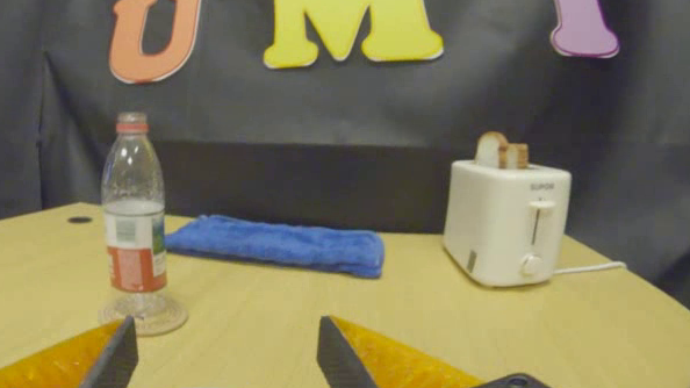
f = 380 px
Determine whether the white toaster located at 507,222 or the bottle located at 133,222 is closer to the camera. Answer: The bottle.
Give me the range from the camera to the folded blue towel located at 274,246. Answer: Roughly 53.2 centimeters.
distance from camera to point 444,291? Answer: Roughly 45.5 centimeters.
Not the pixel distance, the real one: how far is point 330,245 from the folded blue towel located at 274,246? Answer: Roughly 8.7 centimeters.
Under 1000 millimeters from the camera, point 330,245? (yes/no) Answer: Yes.
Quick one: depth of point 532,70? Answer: Roughly 58.0 centimeters.
